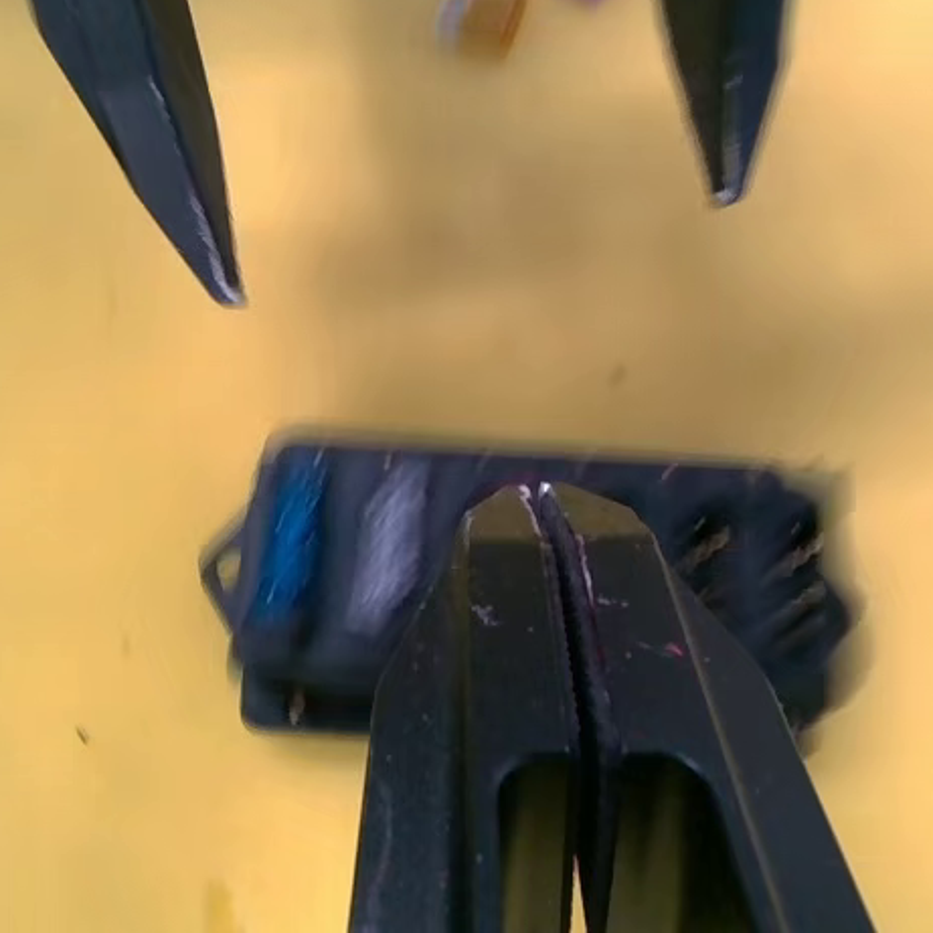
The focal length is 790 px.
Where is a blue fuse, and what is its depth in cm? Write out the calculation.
Position in the image: (290, 559)
Edge pixels: (277, 622), (310, 460)
Apparent span = √((310 − 277)² + (622 − 460)²) = 165 px
Physical span ≈ 2.7 cm
Distance = focal length × physical span ÷ apparent span = 790 × 2.7 ÷ 165 = 12.9 cm
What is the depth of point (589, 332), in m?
0.162
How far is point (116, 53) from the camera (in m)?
0.099
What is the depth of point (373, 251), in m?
0.167
